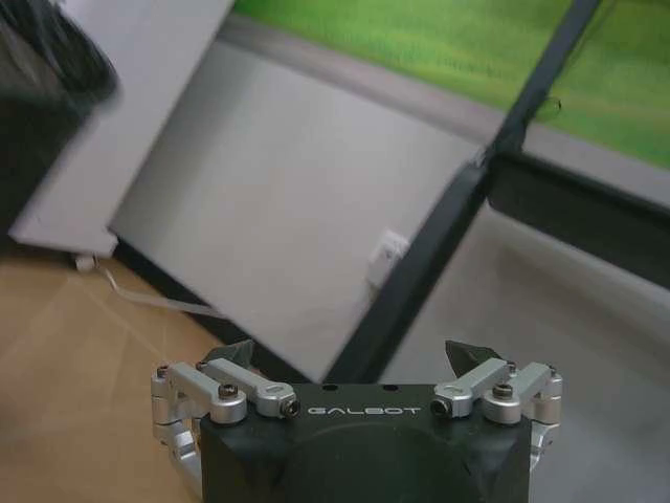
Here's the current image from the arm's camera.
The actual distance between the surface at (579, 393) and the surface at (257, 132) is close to nine hundred thirty-four millimetres.
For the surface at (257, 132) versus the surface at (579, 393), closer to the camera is the surface at (579, 393).
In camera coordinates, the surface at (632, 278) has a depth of seven hundred fifty-three millimetres.
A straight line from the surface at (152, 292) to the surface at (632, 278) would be one thousand seventy-nine millimetres long.
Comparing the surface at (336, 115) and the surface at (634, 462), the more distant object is the surface at (336, 115).
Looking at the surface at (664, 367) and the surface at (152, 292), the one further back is the surface at (152, 292).
